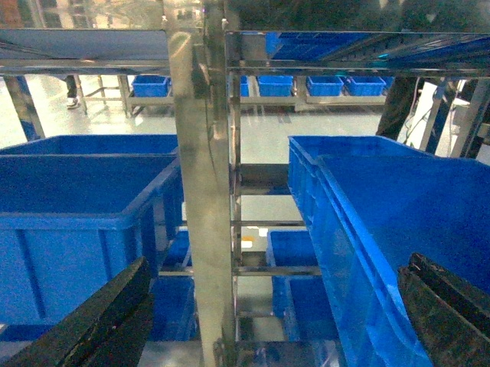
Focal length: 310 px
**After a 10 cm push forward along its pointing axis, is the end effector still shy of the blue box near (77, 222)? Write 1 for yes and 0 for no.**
1

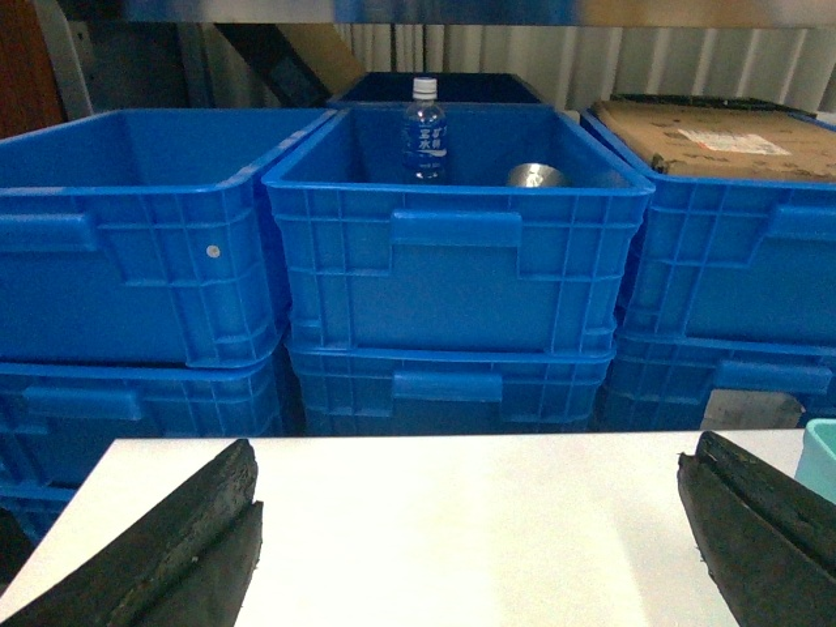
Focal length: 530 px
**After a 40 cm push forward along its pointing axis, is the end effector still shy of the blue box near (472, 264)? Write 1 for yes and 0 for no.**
0

